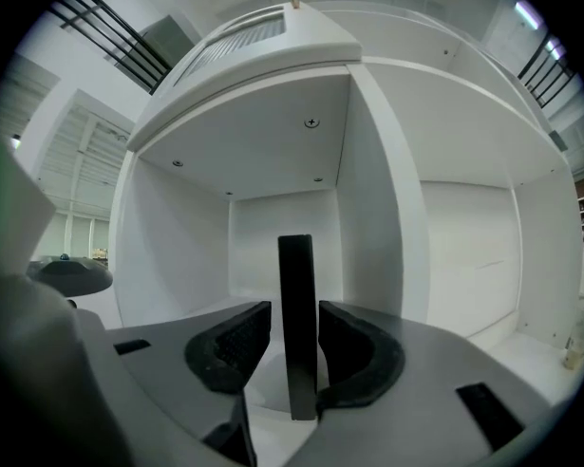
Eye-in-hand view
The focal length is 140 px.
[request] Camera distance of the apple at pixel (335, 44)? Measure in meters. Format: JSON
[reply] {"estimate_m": null}
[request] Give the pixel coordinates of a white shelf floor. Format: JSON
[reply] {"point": [275, 326]}
